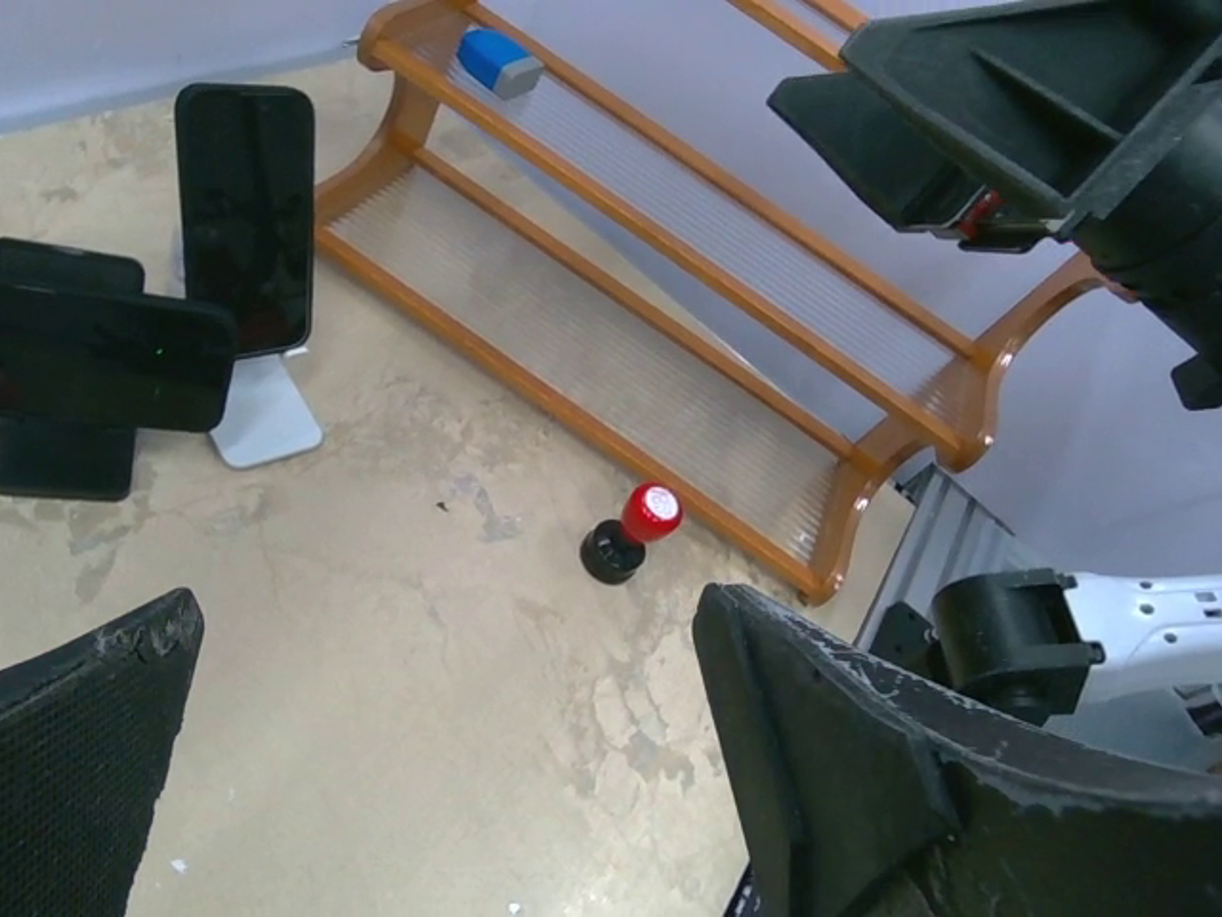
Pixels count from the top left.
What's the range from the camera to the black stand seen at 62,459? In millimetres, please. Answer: 449 millimetres.
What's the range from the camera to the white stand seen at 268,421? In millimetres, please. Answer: 519 millimetres.
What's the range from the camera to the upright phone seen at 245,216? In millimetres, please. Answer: 447 millimetres.
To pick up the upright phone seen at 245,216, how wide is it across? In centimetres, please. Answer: 7.2 centimetres.
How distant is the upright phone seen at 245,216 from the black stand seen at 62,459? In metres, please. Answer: 0.167 metres.
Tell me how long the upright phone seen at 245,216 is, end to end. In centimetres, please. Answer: 14.9 centimetres.
